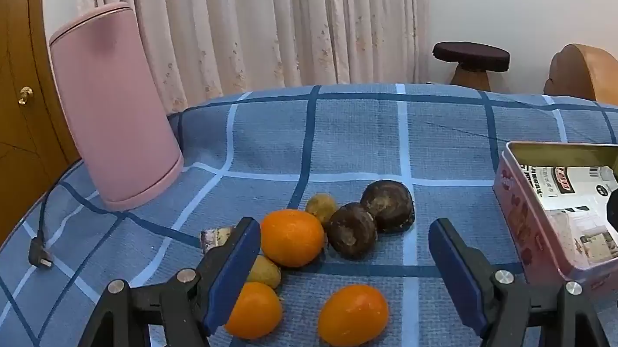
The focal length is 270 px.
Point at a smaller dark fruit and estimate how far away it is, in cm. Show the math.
Pixel: (387, 200)
Endpoints: (375, 181), (405, 230)
Size in pixels = sqrt((405 - 375)^2 + (230 - 181)^2) = 57 px
True size: about 4.5 cm
Depth = focal length * true size / size in pixels = 270 * 4.5 / 57 = 21.3 cm
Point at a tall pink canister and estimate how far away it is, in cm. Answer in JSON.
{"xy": [126, 142], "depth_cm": 22.2}
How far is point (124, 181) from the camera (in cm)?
22.9
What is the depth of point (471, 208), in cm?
21.7
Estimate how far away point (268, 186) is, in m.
0.269
